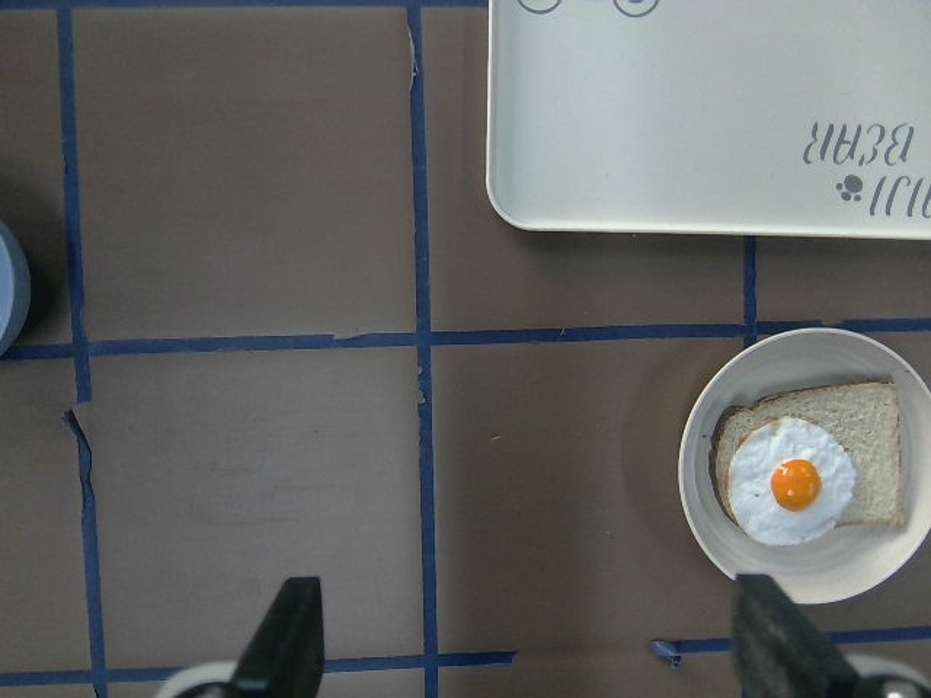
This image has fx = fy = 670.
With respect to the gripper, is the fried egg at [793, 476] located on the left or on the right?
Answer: right
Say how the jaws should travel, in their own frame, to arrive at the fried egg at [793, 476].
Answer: right 0.210m, down 0.064m, forward 0.305m
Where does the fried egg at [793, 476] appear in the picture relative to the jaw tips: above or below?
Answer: above
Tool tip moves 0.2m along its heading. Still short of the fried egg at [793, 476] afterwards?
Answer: yes
